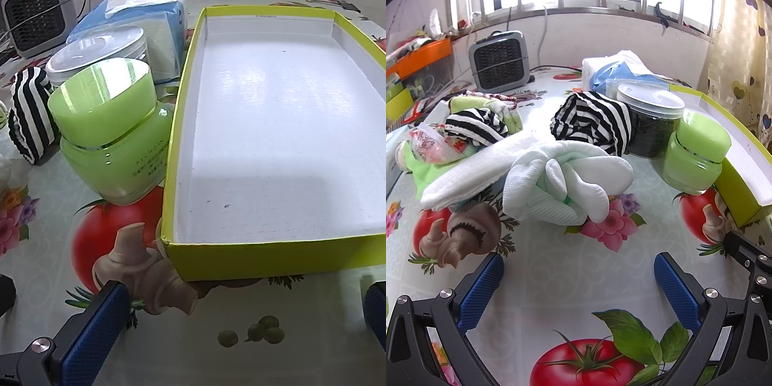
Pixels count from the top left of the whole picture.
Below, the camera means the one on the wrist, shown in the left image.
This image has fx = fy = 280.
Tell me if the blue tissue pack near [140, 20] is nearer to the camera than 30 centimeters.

yes

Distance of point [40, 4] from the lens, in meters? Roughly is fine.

0.31 meters

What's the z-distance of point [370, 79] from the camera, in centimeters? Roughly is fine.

19 centimeters

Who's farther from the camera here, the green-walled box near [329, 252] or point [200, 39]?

point [200, 39]

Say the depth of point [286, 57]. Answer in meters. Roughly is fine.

0.23 meters

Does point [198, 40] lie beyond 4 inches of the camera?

yes

